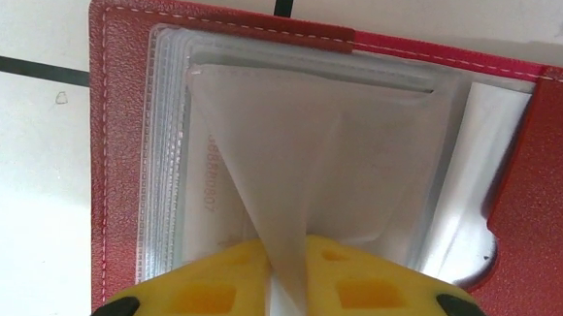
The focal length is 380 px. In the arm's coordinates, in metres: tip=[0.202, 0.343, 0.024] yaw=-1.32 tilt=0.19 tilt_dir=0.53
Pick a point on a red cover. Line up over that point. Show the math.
Red cover: pixel (533, 295)
Spot straight below the gripper: (285, 258)
Gap right in the picture ≈ 0.066 m
Gap up in the picture ≈ -0.017 m
Picture right, in the arm's axes = (cos(yaw), sin(yaw)) = (cos(-1.32), sin(-1.32)) = (0.248, -0.969)
Picture up, in the arm's axes = (-sin(yaw), cos(yaw)) = (0.969, 0.248)
Move = gap right × picture right + gap up × picture up = 0.066 × (0.248, -0.969) + (-0.017) × (0.969, 0.248) = (0.000, -0.068) m
New position = tip + move = (0.202, 0.343) + (0.000, -0.068) = (0.202, 0.275) m
Distance to move = √(0.000² + (-0.068)²) = 0.068 m
Lined up already (within 0.02 m)? 0.068 ≥ 0.02, so no
